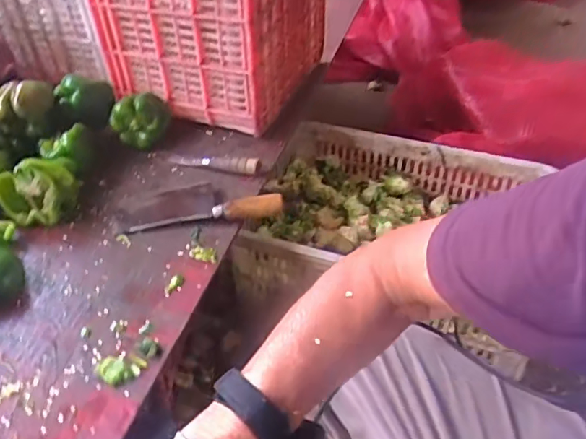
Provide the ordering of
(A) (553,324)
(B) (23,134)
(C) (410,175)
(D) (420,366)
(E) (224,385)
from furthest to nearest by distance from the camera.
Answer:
(C) (410,175), (B) (23,134), (D) (420,366), (E) (224,385), (A) (553,324)

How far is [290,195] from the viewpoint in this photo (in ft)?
3.346

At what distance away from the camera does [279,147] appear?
2.873 ft

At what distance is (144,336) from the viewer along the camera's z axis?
2.049ft

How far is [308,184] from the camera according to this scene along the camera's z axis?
103.1 centimetres

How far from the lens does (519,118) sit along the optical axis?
1.449 metres

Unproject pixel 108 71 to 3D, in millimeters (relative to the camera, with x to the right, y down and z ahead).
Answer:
(-339, -273, 956)

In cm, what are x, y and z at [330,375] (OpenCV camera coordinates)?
(2.8, 11.7, 39.8)

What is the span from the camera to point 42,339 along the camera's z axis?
2.053ft

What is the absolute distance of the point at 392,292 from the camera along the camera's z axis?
16.19 inches

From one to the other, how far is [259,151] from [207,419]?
1.815 ft

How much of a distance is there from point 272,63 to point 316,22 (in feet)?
0.836

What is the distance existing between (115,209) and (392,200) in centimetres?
51.3

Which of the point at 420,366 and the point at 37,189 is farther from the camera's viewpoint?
the point at 37,189

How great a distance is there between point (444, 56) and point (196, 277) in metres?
1.165

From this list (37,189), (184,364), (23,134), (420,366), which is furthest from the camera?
(184,364)

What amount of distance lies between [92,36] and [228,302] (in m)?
0.595

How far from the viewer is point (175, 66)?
34.34 inches

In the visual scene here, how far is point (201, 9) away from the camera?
2.703ft

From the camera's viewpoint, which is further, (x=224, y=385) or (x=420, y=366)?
(x=420, y=366)

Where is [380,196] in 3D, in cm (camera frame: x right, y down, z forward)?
(16.5, -4.3, 101.2)

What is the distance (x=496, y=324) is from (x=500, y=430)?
21.8 cm

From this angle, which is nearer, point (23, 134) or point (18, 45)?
point (23, 134)
